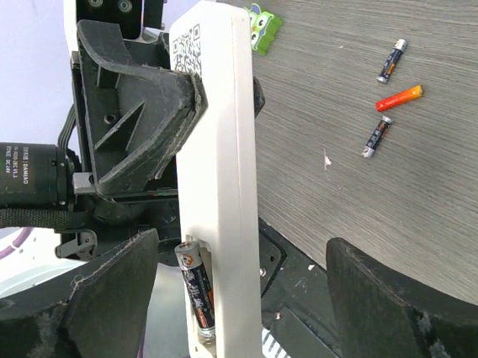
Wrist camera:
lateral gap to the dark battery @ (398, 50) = 15 cm right
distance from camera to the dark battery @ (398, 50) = 34 cm
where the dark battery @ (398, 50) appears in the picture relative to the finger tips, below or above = above
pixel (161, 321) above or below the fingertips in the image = below
